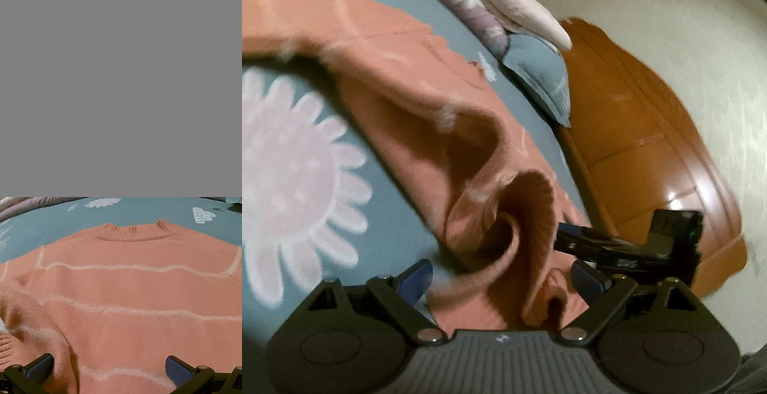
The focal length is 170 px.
Prompt: How much larger is the depth of pixel (105, 229) than that of the salmon-pink knit sweater @ (139, 300)?
Response: 165 millimetres.

Prompt: Measure pixel (233, 375) to the blue flowered bedsheet @ (233, 224), straight line.
Response: 459 millimetres.

Prompt: What's the range from the camera to pixel (233, 375)?
Response: 69 millimetres.

Prompt: Measure the straight-line distance from the salmon-pink knit sweater @ (139, 300) to pixel (116, 364).
Response: 88 millimetres.

Prompt: Kindly provide the distance between pixel (150, 288) and pixel (105, 229).
Response: 221 millimetres.

Prompt: Along the viewing direction, how far away is the blue flowered bedsheet @ (233, 224)?
Response: 374 millimetres.

Prompt: how far is it pixel (209, 378) to pixel (82, 259)
Response: 297 millimetres.

